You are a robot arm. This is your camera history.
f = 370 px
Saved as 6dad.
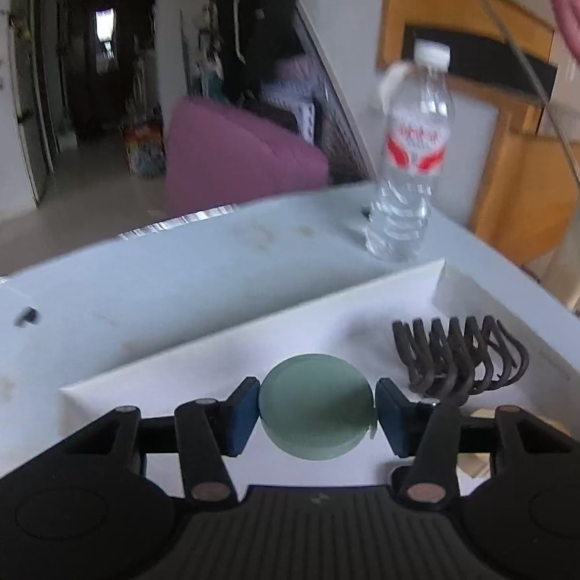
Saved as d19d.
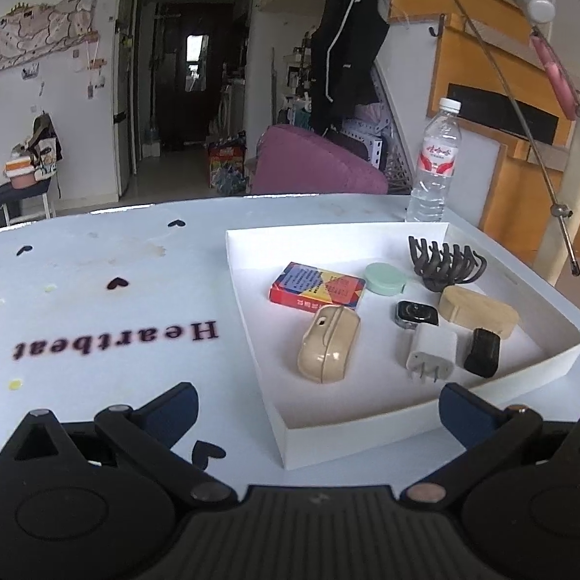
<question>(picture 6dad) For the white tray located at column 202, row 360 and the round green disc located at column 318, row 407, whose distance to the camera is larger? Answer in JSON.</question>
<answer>{"answer": "white tray"}</answer>
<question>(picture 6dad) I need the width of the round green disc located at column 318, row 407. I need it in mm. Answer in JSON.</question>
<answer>{"answer_mm": 41}</answer>
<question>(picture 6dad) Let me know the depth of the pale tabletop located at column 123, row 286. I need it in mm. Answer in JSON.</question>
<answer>{"answer_mm": 321}</answer>
